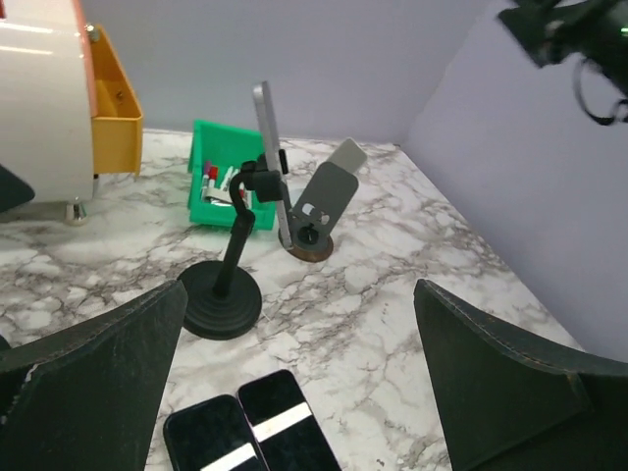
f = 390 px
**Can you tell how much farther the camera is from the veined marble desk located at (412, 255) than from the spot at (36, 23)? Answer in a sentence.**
Along the viewing axis, the veined marble desk located at (412, 255) lies beyond the spot at (36, 23) by 0.38 metres.

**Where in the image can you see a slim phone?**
(272, 161)

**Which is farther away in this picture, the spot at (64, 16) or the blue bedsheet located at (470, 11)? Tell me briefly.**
I don't see any blue bedsheet in this image.

